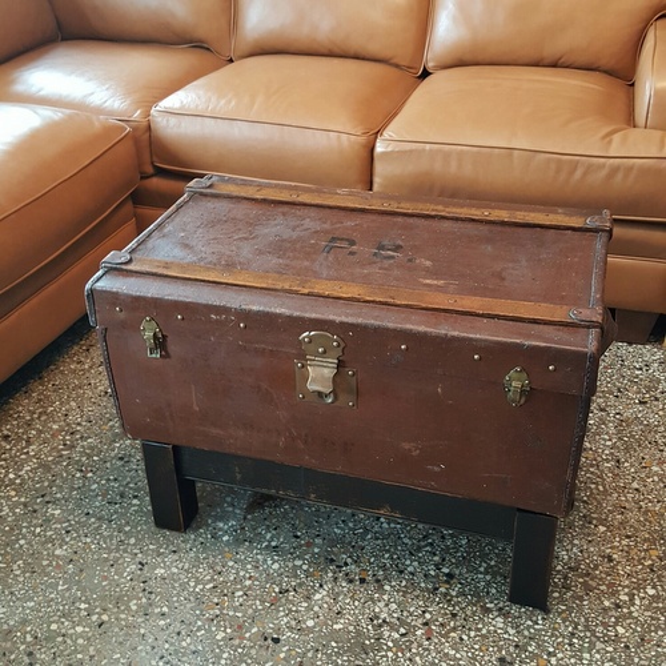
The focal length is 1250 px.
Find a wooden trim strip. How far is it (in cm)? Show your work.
Location: (366, 295)
Endpoints: (103, 263), (602, 319)
Span in the image = √((602 - 103)² + (319 - 263)²) = 502 px
Actual span ≈ 72.5 cm
Distance = focal length · actual span / span in the image = 1250 · 72.5 / 502 = 180.5 cm
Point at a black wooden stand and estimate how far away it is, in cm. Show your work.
Location: (358, 497)
Endpoints: (147, 461), (554, 545)
Span in the image = √((554 - 147)² + (545 - 461)²) = 416 px
Actual span ≈ 64.1 cm
Distance = focal length · actual span / span in the image = 1250 · 64.1 / 416 = 192.6 cm
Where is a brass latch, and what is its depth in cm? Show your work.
Location: (324, 372)
Endpoints: (309, 332), (338, 405)
Span in the image = √((338 - 309)² + (405 - 332)²) = 79 px
Actual span ≈ 11.4 cm
Distance = focal length · actual span / span in the image = 1250 · 11.4 / 79 = 180.4 cm
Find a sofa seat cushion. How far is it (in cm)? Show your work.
Location: (281, 119)
Endpoints: (153, 135), (401, 105)
Span in the image = √((401 - 153)² + (135 - 105)²) = 250 px
Actual span ≈ 51.0 cm
Distance = focal length · actual span / span in the image = 1250 · 51.0 / 250 = 255.0 cm
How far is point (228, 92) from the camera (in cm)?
260.5
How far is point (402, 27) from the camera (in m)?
2.781
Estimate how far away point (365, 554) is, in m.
1.996
